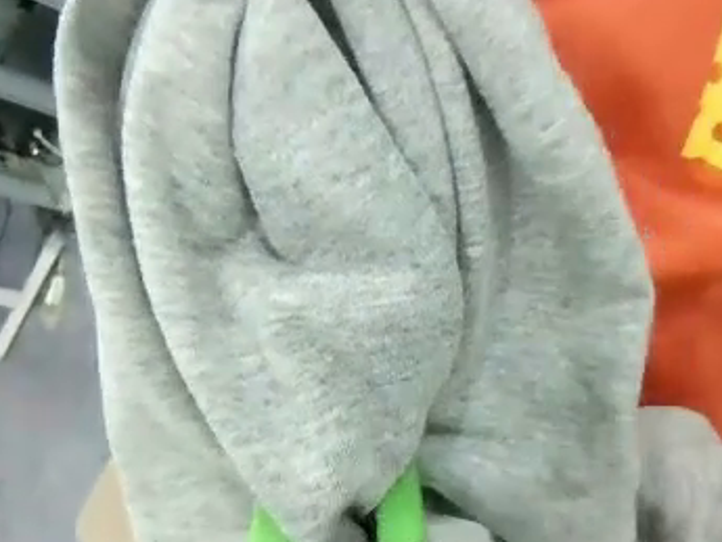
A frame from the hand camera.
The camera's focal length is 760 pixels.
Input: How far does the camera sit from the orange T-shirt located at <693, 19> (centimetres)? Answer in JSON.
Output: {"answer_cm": 19.0}
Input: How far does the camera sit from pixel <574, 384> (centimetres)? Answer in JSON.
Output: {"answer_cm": 12.2}
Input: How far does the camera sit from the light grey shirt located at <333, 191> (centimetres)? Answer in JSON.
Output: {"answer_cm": 10.5}
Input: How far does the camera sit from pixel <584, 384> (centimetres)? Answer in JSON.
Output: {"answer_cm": 12.1}
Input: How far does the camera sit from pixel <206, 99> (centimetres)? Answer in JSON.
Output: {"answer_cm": 10.5}
